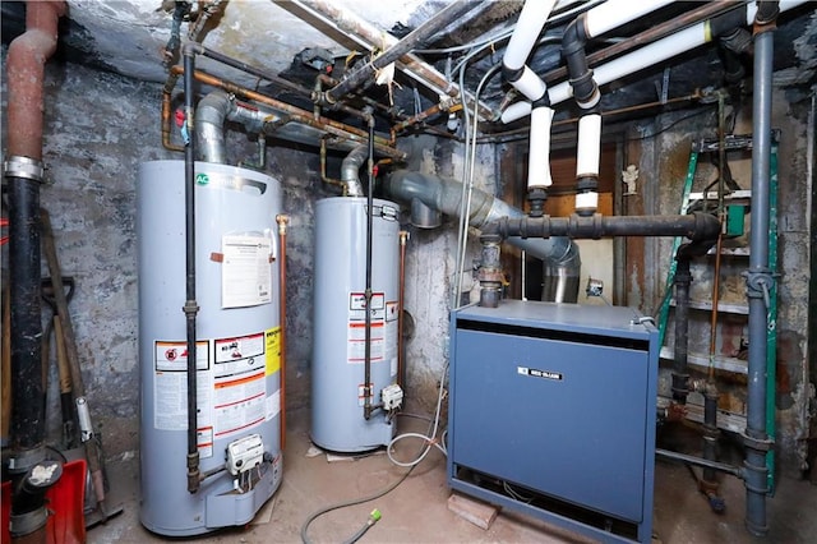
Depth reading at the vertical black pipe seen at x=760, y=286 in m?
1.45 m
From where this photo was taken, how far away is the black pipe seen at x=190, y=263 in m?
1.45 m
I'm curious how wide the black pipe seen at x=190, y=263 is. (Unit: m)
0.03 m
Tell me how long the vertical black pipe seen at x=760, y=286 is, end to end. (Unit: m)
1.94 m
Could you tell me how long the black pipe seen at x=190, y=263 is in the real world in m?
1.63 m
Roughly how far is the vertical black pipe seen at x=760, y=286 from the black pipe seen at x=190, y=263 in the actual scene in m?
2.08 m
